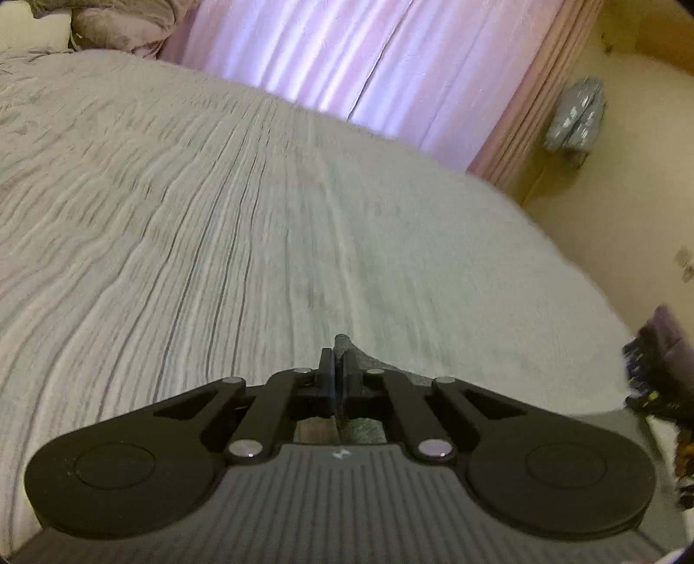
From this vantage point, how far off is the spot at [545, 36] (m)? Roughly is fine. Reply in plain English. That's 1.21 m.
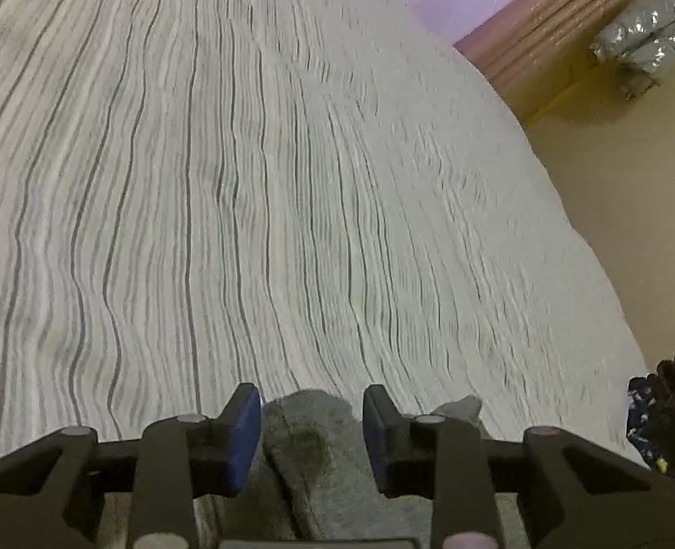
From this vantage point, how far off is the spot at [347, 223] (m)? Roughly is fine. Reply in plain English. That's 0.34 m.
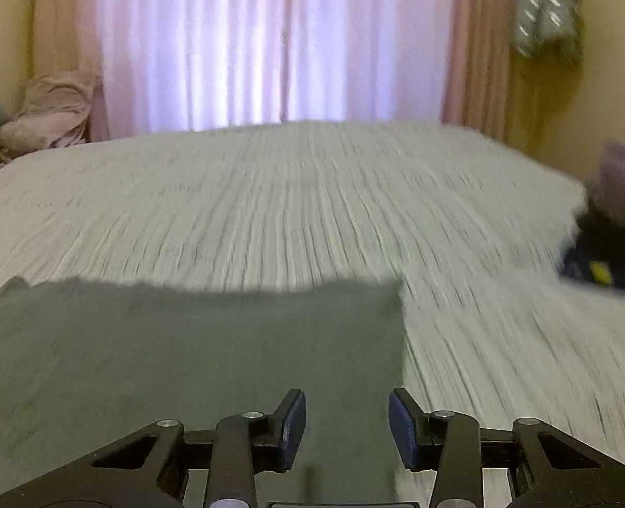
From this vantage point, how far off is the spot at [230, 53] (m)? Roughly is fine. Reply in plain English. That's 1.62 m.
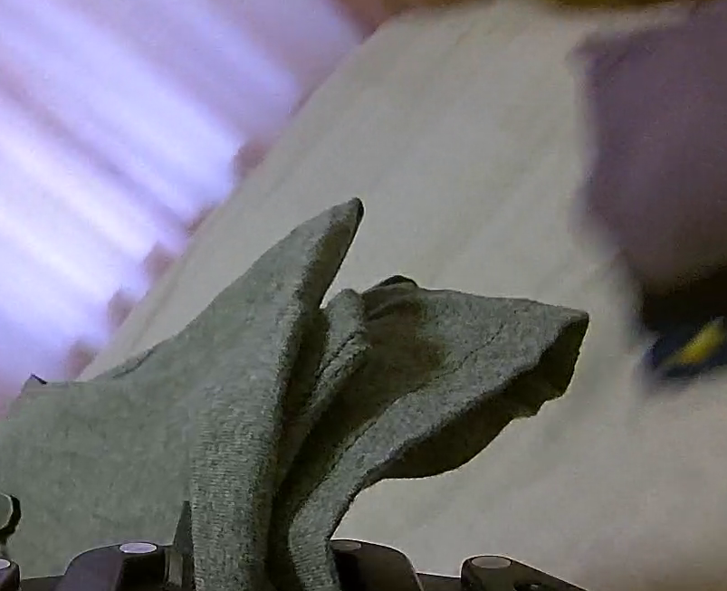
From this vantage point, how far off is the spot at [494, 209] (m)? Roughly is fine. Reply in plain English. That's 0.73 m.
